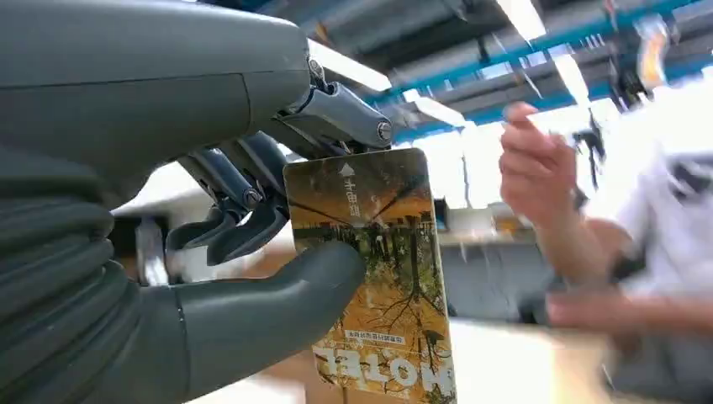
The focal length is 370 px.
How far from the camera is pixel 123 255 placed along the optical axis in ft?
3.181

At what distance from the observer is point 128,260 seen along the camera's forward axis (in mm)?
967

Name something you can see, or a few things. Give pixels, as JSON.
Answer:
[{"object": "card", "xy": [369, 270]}]

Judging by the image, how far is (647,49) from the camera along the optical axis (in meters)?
1.619

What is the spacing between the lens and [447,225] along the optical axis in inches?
122.44
